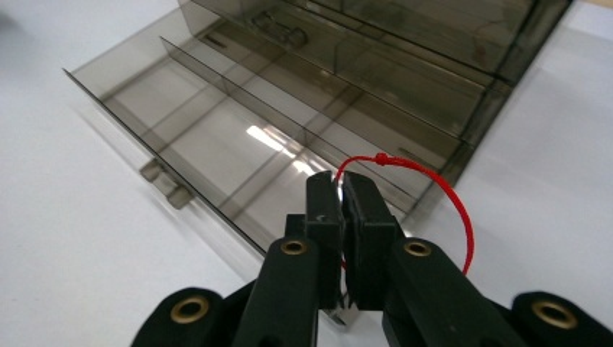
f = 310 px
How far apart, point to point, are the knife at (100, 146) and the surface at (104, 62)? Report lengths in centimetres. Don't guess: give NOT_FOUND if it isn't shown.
NOT_FOUND

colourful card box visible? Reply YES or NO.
NO.

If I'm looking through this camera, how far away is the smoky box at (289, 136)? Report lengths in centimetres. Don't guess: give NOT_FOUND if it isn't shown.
I'd say 19.6 centimetres.

